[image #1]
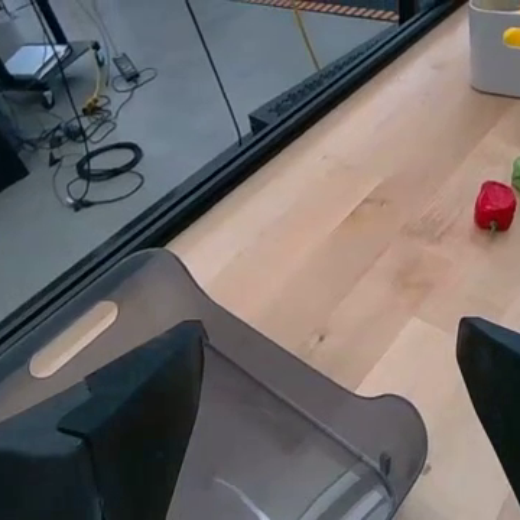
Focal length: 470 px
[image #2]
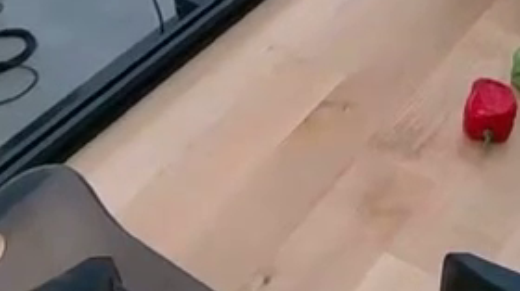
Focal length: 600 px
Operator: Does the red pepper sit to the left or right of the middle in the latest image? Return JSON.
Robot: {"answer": "right"}
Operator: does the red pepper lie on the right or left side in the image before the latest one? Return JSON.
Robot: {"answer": "right"}
